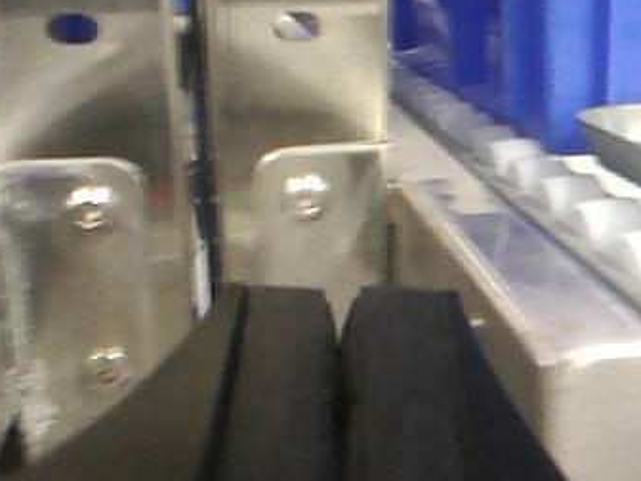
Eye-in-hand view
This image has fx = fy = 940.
Operator: Are the camera and the surface at (575, 37) separated by more than 62 centimeters? Answer yes or no.
Robot: no
Operator: Is the surface at (575, 443) more in the foreground than the surface at (413, 451)? Answer yes or no.
Robot: no
Operator: i need the depth for the surface at (399, 390)
Reply in plain English.
Robot: The estimated depth of the surface at (399, 390) from the camera is 9.2 centimeters.
Operator: What is the direct line distance between the surface at (336, 111) and the surface at (115, 329)? Reply in plain English.
Robot: A straight line from the surface at (336, 111) to the surface at (115, 329) would be 8.9 centimeters long.
Operator: Estimate, in the real 3D scene, the distance from the surface at (575, 37) to the surface at (413, 451). Reply in plain English.
Robot: The straight-line distance between the surface at (575, 37) and the surface at (413, 451) is 34.3 centimeters.
Operator: Camera-to-surface at (336, 111) range? Reply in plain English.
Robot: From the look of it, the surface at (336, 111) is 24.6 centimeters from the camera.
Operator: What's the camera's distance to the surface at (77, 325)? Reply in plain English.
Robot: The surface at (77, 325) is at a depth of 27.3 centimeters.
